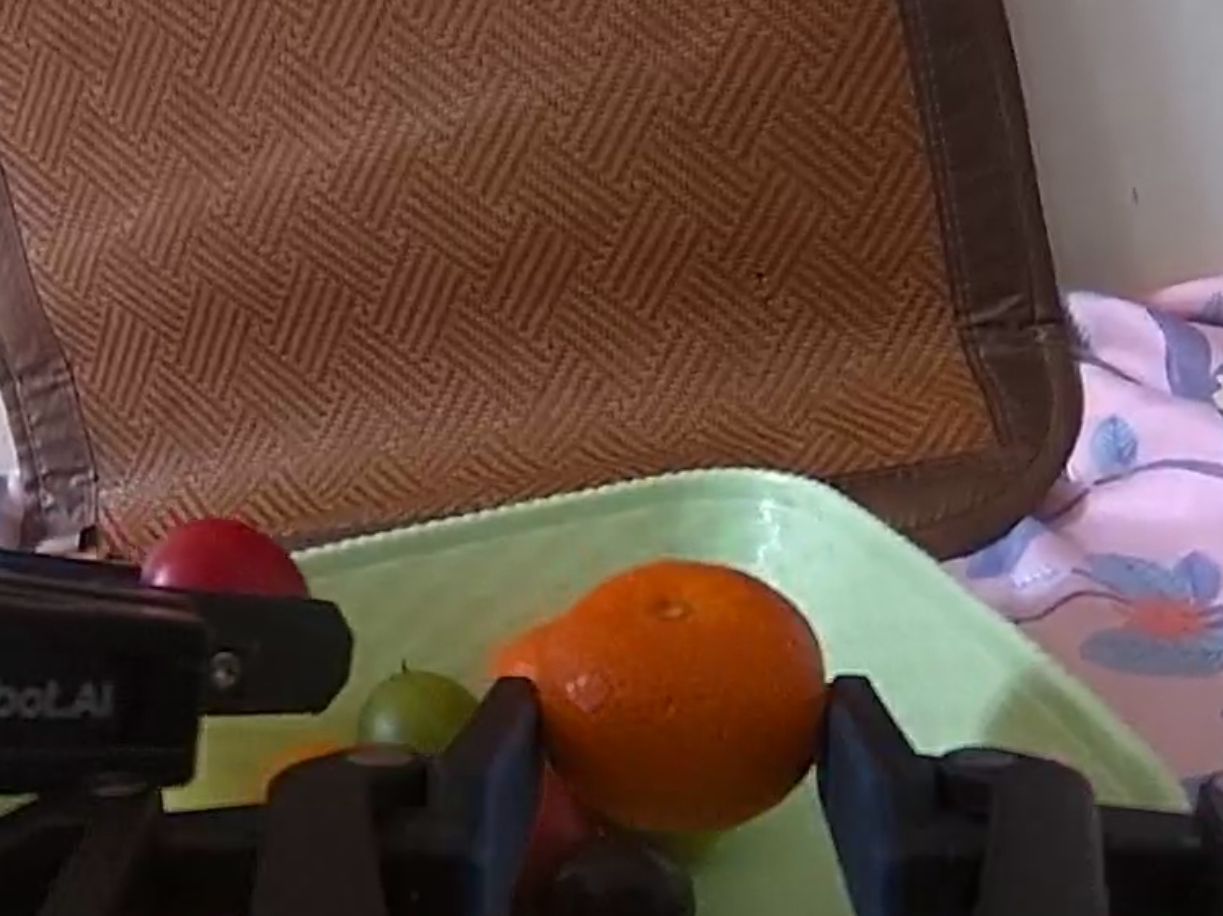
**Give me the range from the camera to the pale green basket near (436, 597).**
26.0 cm

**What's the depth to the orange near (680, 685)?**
12.9 cm

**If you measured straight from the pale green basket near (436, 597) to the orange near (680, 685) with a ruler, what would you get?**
14.2 cm

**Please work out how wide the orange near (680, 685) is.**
3.2 cm

